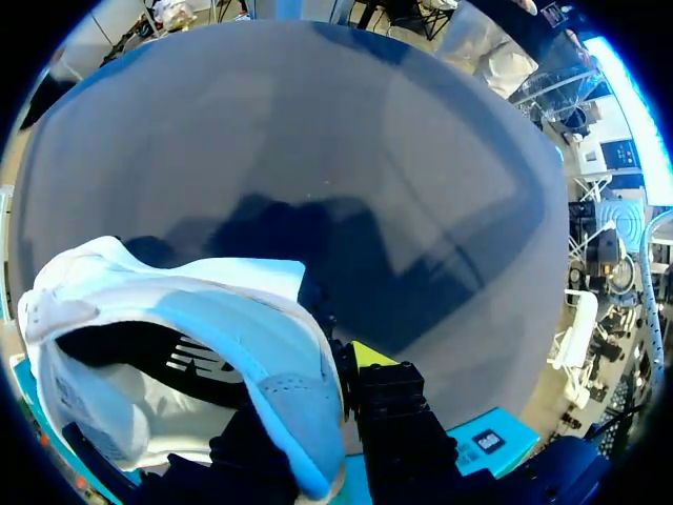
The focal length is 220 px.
Kindly provide the distance between the point at 485,348 and the point at 313,95.
a. 16 inches b. 30 inches c. 9 inches

a

Give me the range from the camera to the point at 359,322.
a. 9 inches b. 14 inches c. 24 inches

a

If you stretched a string from the point at 447,370 straight to the point at 361,227, how long would it be?
a. 16 inches b. 3 inches c. 9 inches d. 5 inches

c

Camera-to-point at 464,397 range?
a. 49 inches b. 23 inches c. 11 inches

c

